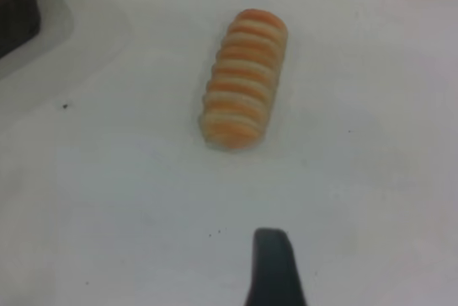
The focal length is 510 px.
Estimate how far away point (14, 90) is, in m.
0.516
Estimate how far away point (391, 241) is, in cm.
43.9
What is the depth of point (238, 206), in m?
0.457
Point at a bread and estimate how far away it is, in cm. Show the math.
Pixel: (244, 79)
Edge pixels: (226, 149), (261, 10)
Apparent size = √((261 − 226)² + (149 − 10)²) = 143 px
Actual size ≈ 14.0 cm
Distance = focal length × actual size / apparent size = 510 × 14.0 / 143 = 49.9 cm
